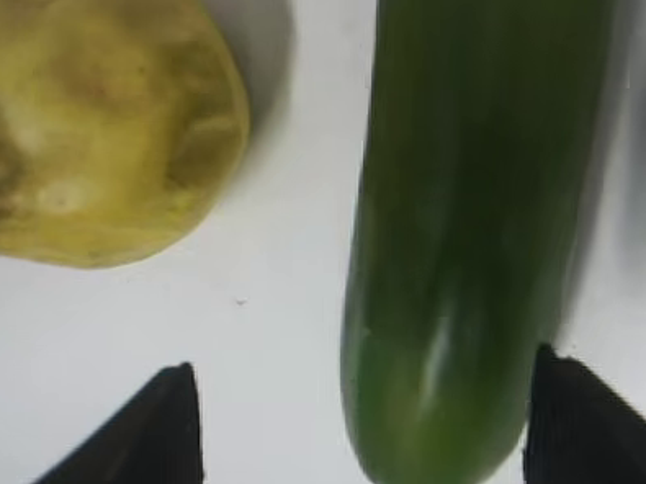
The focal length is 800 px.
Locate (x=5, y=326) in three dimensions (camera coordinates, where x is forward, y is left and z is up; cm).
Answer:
(27.1, 10.3, -2.8)

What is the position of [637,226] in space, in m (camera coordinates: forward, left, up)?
(0.157, -0.062, 0.003)

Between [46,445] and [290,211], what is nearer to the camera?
[290,211]

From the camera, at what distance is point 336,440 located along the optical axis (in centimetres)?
20.8

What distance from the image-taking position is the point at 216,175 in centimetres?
17.6

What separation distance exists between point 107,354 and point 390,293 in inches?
5.18

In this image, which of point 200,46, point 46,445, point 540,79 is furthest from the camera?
point 46,445

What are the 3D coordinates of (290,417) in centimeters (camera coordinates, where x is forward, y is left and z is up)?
(21.5, 0.9, -4.7)

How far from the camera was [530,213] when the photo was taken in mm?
136

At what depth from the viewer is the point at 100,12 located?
15.8 centimetres

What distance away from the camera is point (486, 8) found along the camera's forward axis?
12.8cm

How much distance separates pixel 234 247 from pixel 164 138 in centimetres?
5.6

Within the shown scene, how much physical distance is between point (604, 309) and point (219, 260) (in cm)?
10.1

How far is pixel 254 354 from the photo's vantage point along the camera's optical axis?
0.217 m

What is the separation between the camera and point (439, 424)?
5.78 inches

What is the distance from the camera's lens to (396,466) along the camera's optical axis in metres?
0.156

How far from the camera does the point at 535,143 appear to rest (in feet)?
0.437

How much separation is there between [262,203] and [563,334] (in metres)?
0.081

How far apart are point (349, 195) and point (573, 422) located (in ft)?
0.336

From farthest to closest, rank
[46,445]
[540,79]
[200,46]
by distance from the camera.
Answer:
[46,445]
[200,46]
[540,79]

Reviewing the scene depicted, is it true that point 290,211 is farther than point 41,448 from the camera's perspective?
No

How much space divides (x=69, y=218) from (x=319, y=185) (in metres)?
0.059

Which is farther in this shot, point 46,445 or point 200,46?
point 46,445
